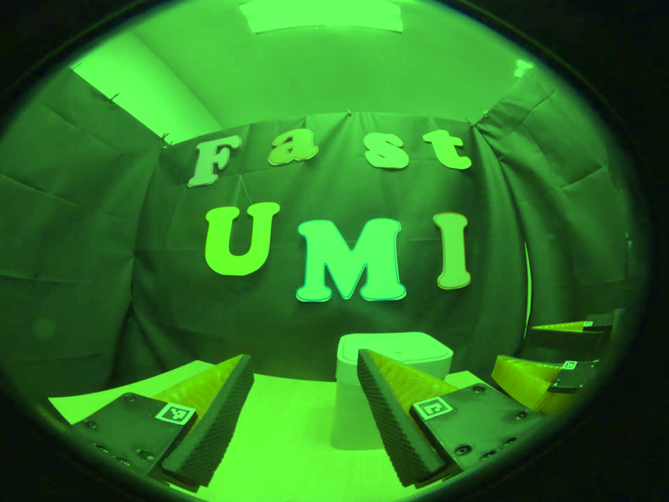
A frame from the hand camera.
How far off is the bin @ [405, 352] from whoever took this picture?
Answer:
The camera is 0.38 metres from the bin @ [405, 352].
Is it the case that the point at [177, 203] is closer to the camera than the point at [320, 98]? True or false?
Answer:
True
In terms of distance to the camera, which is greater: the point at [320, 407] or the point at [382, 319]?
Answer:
That would be the point at [382, 319].
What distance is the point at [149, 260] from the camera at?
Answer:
Depth: 0.89 metres.
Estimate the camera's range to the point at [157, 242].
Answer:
Estimated at 0.92 metres.
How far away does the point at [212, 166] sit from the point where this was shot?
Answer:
Around 1.04 metres.
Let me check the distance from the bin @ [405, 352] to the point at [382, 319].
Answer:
About 0.44 metres, straight-line.
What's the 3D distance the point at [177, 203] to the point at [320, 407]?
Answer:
Best guess: 1.27 metres.
